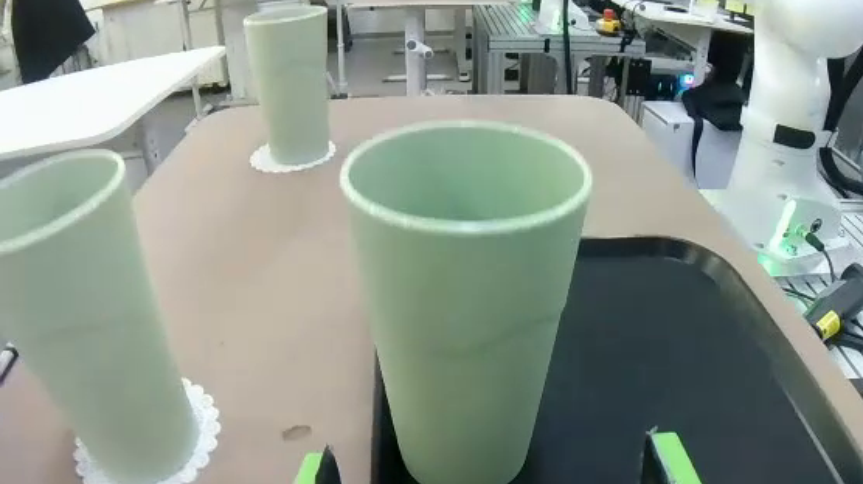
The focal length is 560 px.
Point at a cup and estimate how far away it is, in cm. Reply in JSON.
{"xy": [481, 239], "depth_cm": 16.0}
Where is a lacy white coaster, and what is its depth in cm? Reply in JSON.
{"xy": [205, 411], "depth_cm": 29.1}
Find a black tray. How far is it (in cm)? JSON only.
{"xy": [668, 345], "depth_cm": 35.3}
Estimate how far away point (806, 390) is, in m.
0.307
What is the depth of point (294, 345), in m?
0.342
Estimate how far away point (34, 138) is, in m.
0.727
